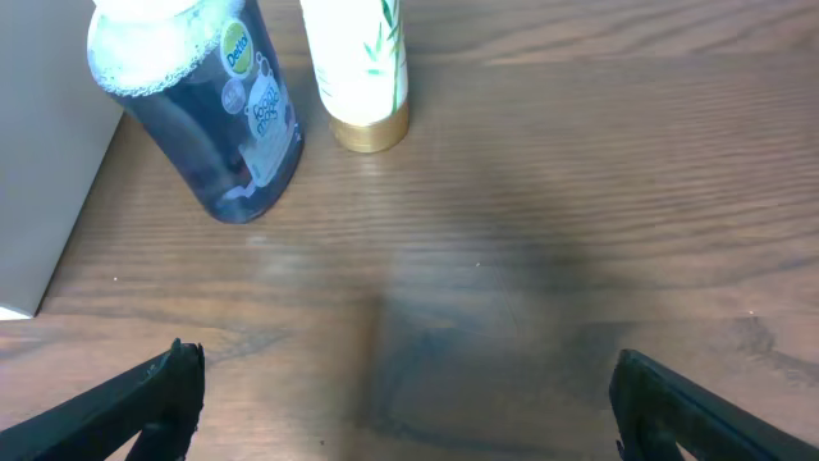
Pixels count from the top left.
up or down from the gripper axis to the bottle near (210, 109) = Up
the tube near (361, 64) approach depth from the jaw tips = 13.5 centimeters
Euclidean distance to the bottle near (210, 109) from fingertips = 13.5 centimeters
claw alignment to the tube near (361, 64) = Left by 2.1 centimeters; up by 6.1 centimeters
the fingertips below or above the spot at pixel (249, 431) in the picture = Above
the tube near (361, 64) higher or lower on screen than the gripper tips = Higher
